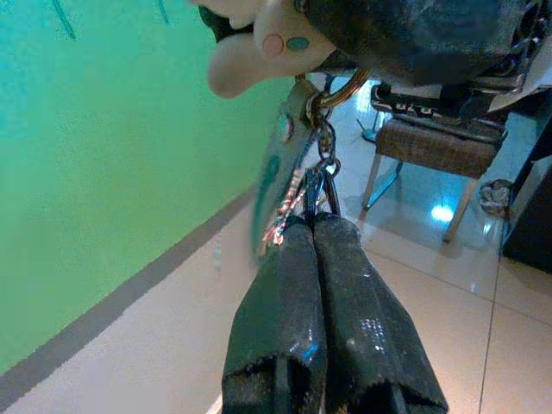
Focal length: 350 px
Camera distance of pixel (45, 286)? Answer in a sentence. From where the picture was taken, pixel (45, 286) is about 30.3 centimeters away.
Camera distance of pixel (289, 32)? Answer in a sentence. From where the picture was taken, pixel (289, 32) is about 8.5 centimeters away.
Camera distance of pixel (112, 312)? Answer in a sentence. From where the picture was taken, pixel (112, 312) is about 39.7 centimeters away.
Camera distance of pixel (226, 252)? Answer in a sentence. From where the picture was taken, pixel (226, 252) is about 59.2 centimeters away.
Camera distance of pixel (5, 193)? Answer in a sentence. From where the picture was taken, pixel (5, 193) is about 25.3 centimeters away.
